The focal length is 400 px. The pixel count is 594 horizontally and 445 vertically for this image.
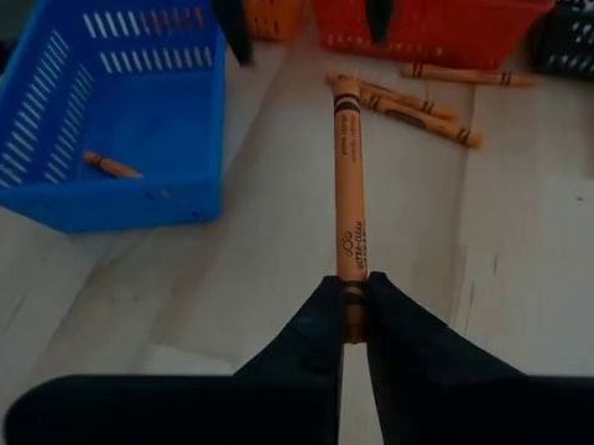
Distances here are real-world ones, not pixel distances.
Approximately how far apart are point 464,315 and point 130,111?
24.1 centimetres

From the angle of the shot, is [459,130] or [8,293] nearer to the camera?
[8,293]

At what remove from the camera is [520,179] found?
232mm

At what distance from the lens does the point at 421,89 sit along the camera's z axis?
27.4cm

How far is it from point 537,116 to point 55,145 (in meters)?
0.30

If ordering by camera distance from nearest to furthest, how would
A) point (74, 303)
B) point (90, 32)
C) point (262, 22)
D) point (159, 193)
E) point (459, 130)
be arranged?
point (159, 193), point (74, 303), point (459, 130), point (90, 32), point (262, 22)

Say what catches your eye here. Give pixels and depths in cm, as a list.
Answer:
- orange crayon (348, 186): 11.1 cm
- red basket (434, 24): 25.3 cm

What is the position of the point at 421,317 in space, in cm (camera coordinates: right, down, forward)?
(2.5, 1.9, 7.8)

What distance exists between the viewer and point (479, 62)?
0.27 metres

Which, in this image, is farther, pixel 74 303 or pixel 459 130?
pixel 459 130

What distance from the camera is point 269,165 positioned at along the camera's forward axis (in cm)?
24.5

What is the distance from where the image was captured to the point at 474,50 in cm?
26.2

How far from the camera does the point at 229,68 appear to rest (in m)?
0.29

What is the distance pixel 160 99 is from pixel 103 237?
10.8cm

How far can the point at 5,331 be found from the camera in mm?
199

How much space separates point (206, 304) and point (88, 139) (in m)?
0.14

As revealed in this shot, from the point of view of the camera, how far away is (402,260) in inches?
8.23

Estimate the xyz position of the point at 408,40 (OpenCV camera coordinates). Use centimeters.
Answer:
(7.6, -12.4, 27.0)
